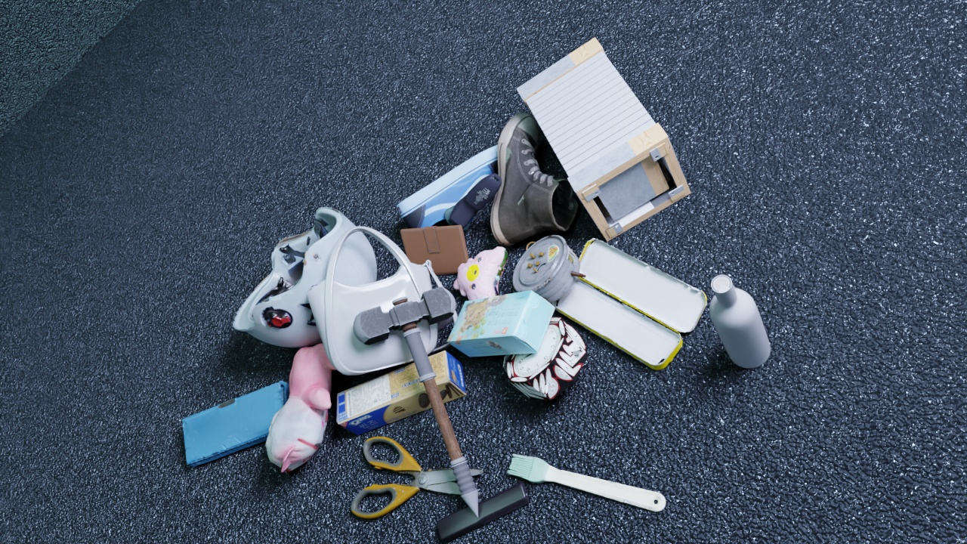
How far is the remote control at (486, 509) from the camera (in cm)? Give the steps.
Edges: (437, 533), (525, 493)
Physical size parallel to the image plane ≈ 13.3 cm
Size in the image = sqrt((525 - 437)^2 + (533 - 493)^2) = 97 px
Focal length ≈ 690 px
Distance from the camera = focal length * physical size / size in the image = 690 * 13.3 / 97 = 94.6 cm
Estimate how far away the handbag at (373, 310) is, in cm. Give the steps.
Edges: (408, 258), (337, 371)
Physical size parallel to the image plane ≈ 20.7 cm
Size in the image = sqrt((408 - 337)^2 + (371 - 258)^2) = 133 px
Distance from the camera = focal length * physical size / size in the image = 690 * 20.7 / 133 = 107.4 cm
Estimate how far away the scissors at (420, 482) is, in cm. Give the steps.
Edges: (356, 494), (460, 494)
Physical size parallel to the image plane ≈ 15.3 cm
Size in the image = 460 - 356 = 104 px
Distance from the camera = focal length * physical size / size in the image = 690 * 15.3 / 104 = 101.5 cm
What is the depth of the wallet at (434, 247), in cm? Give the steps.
Edges: (404, 249), (467, 249)
Physical size parallel to the image plane ≈ 10.6 cm
Size in the image = 467 - 404 = 63 px
Distance from the camera = focal length * physical size / size in the image = 690 * 10.6 / 63 = 116.1 cm
